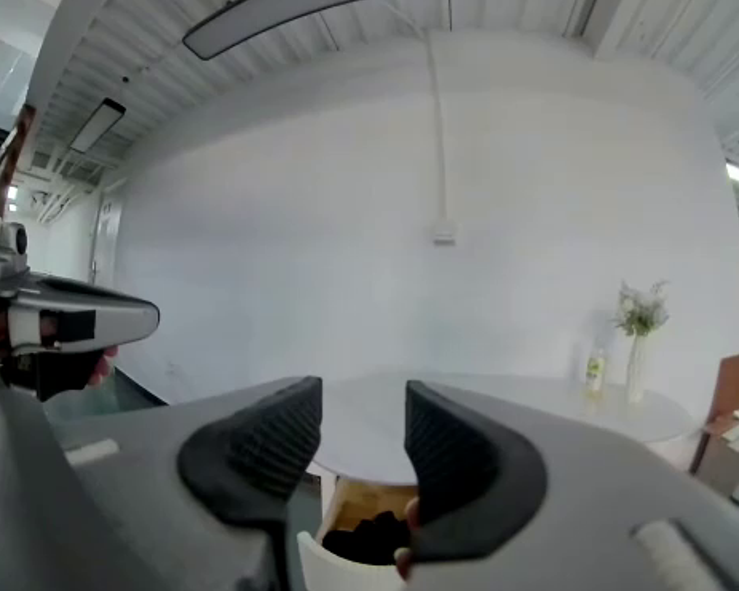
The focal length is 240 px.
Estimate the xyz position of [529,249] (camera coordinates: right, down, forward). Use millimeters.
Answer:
(657, -171, 880)

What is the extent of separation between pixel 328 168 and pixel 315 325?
30.74 inches

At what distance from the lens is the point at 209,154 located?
133.6 cm

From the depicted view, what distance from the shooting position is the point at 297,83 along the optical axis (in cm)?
114.5

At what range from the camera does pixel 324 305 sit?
3.655ft

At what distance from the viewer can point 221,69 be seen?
1.12 meters

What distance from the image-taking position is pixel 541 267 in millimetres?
869

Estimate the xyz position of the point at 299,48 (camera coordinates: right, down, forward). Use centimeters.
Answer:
(-45.2, -158.0, 104.9)

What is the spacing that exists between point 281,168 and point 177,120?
1573mm

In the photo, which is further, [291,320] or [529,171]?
[291,320]

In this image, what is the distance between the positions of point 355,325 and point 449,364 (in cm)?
43.6

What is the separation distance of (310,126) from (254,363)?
1346 millimetres

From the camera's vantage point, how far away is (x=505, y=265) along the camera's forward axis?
0.91 meters

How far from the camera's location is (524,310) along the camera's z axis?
35.24 inches

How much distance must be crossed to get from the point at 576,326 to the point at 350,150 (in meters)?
1.31

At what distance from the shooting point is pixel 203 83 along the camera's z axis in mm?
1224

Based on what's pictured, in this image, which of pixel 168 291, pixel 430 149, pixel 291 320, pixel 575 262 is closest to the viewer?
pixel 575 262

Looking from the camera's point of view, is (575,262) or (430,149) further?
(430,149)

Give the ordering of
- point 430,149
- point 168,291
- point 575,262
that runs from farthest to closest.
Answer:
point 168,291 > point 430,149 > point 575,262

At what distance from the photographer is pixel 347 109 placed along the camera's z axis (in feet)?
3.49

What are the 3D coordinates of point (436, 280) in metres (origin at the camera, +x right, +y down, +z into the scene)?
(0.279, -0.060, 0.984)

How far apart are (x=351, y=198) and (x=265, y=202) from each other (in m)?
0.51

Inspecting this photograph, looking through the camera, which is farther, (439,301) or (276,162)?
(276,162)
